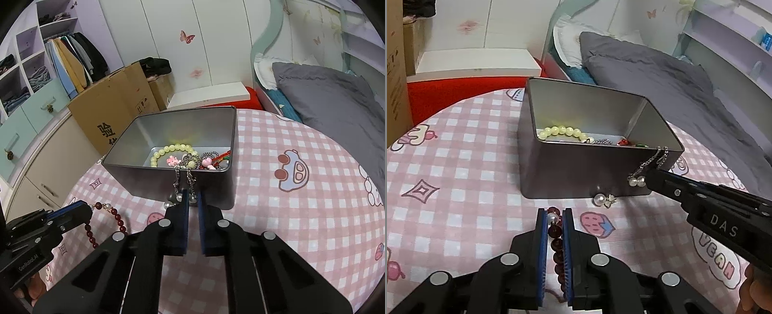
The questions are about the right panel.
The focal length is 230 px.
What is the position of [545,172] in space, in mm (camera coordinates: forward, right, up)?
(173, -26, -12)

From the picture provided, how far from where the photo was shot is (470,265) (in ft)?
0.444

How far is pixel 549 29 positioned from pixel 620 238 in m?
1.351

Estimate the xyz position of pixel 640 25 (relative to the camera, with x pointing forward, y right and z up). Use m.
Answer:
(1.441, 0.470, 0.950)

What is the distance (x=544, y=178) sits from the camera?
0.178 metres

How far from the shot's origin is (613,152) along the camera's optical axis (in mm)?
175

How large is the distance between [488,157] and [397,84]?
71.8 centimetres

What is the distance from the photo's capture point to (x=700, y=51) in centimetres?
159.0

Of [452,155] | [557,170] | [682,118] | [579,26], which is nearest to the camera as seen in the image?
[557,170]

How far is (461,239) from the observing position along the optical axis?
0.146m

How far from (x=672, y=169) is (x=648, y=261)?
0.146m

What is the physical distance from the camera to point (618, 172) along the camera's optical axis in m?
0.195

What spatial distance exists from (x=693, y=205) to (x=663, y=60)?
139.6cm

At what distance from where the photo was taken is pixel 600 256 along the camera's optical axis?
80 millimetres

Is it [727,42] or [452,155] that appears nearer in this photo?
[452,155]

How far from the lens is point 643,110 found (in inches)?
10.44

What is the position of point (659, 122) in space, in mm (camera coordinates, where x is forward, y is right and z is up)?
(238, 88, 37)

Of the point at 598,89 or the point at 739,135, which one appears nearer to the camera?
the point at 598,89

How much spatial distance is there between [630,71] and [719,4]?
4.010 feet

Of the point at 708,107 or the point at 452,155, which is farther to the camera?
the point at 708,107

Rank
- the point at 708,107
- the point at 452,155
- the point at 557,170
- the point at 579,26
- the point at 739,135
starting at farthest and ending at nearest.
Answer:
the point at 579,26, the point at 708,107, the point at 739,135, the point at 452,155, the point at 557,170

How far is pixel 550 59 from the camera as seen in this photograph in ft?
4.119

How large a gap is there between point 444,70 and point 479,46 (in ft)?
1.190
